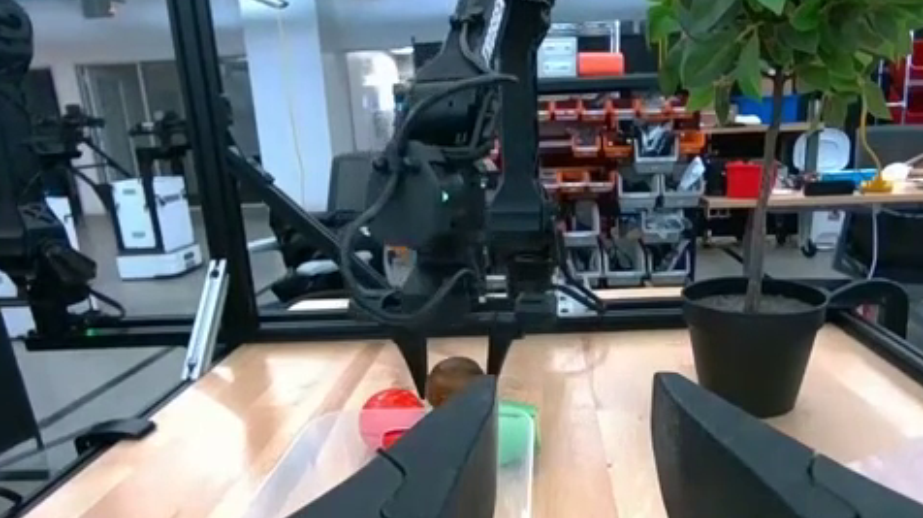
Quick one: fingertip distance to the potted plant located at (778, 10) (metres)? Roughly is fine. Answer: 0.34 metres in a straight line.
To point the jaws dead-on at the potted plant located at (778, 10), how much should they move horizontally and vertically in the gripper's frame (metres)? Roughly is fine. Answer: Move 0.14 metres right and 0.08 metres up.
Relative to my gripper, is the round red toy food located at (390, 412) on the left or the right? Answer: Left, that's it.
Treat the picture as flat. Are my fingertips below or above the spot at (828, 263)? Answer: The fingertips appear below the spot at (828, 263) in the picture.
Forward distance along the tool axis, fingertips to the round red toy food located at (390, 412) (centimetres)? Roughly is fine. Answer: It's 32 centimetres.
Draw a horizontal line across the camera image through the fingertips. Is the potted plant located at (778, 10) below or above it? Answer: In the camera image, the potted plant located at (778, 10) is above the fingertips.
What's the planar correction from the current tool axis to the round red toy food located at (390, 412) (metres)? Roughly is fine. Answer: Go 0.11 metres left and 0.20 metres down.
